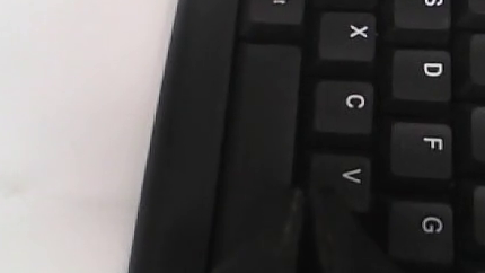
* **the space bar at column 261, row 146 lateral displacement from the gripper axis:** Left: 1.1 centimetres.
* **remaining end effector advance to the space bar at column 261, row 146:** 2.4 centimetres.
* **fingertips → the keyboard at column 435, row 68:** 5.7 centimetres.
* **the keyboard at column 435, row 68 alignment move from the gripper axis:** Right: 3.3 centimetres, then up: 3.2 centimetres.
